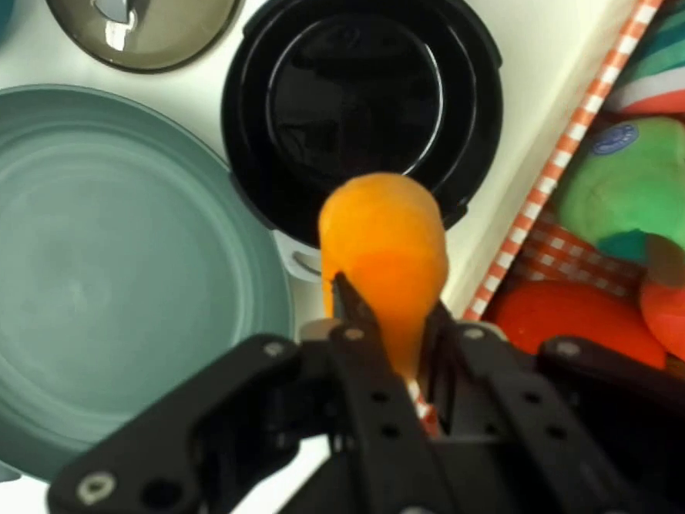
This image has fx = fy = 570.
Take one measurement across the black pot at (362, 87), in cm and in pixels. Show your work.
Physical span ≈ 11.3 cm
Edge pixels: (221, 125), (500, 84)
Span in pixels = √((500 - 221)² + (125 - 84)²) = 282 px
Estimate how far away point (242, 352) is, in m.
0.12
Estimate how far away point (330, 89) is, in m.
0.29
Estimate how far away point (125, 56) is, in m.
0.31
